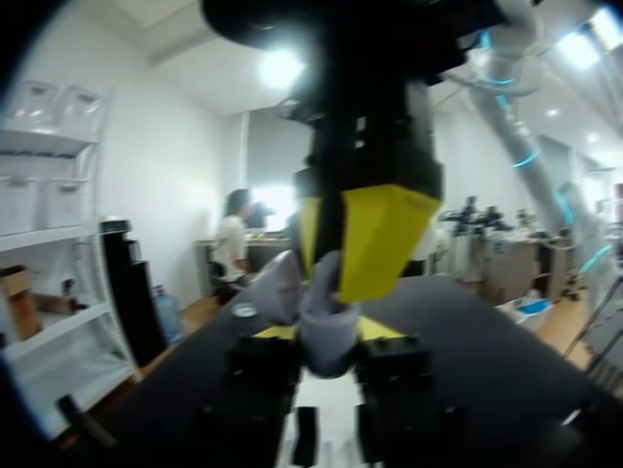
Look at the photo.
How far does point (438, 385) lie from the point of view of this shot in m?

0.21

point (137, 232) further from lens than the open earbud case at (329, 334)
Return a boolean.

true

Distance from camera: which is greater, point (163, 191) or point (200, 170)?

point (200, 170)

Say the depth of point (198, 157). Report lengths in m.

2.32

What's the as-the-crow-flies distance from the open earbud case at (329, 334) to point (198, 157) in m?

2.81

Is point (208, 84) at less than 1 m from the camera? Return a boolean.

false

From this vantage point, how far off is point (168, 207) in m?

1.91

